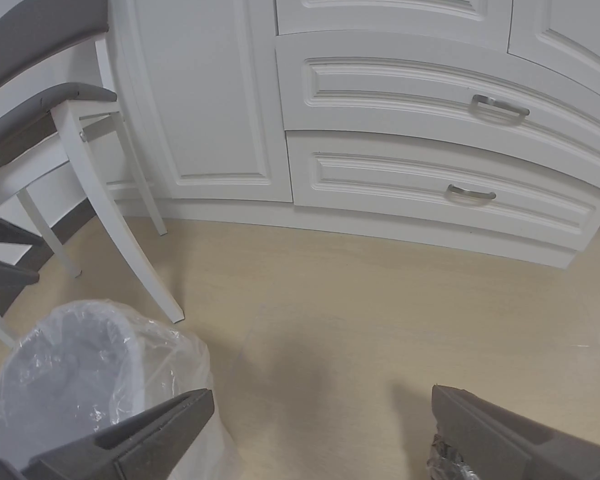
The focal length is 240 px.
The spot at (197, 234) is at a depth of 27.0 in.
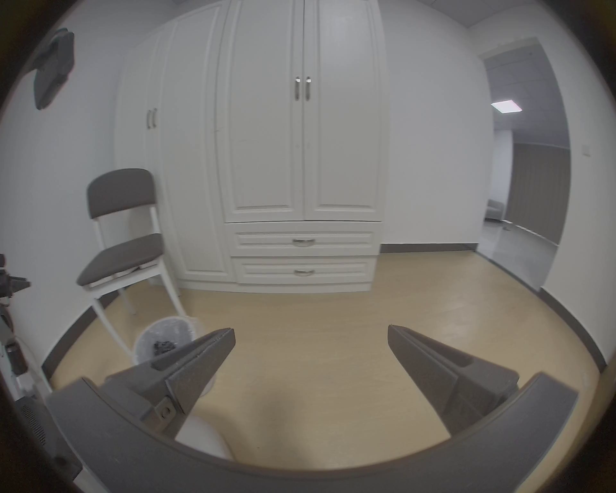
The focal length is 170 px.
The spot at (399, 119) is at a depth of 39.5 in.
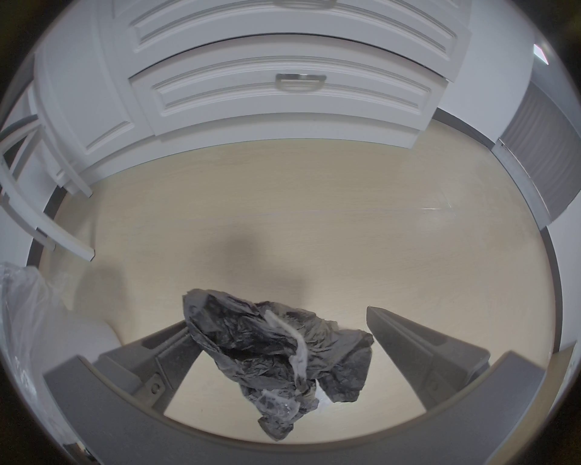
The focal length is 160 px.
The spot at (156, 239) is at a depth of 10.0 in.
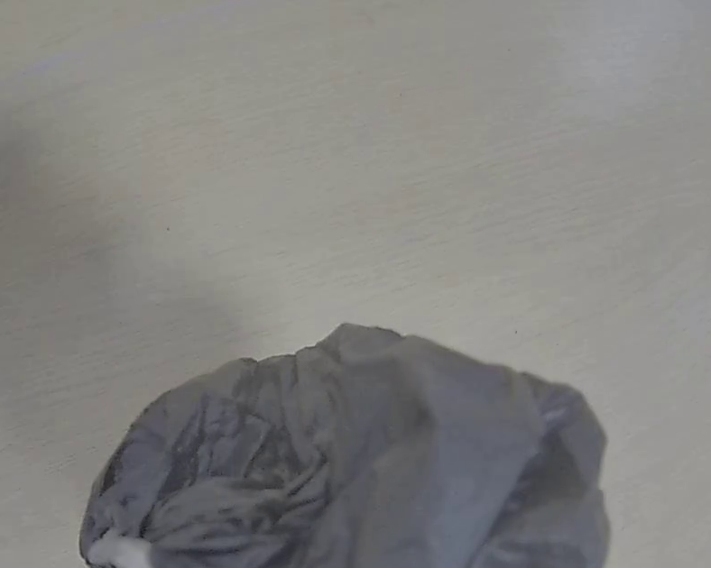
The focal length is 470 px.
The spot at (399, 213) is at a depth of 8.1 in.
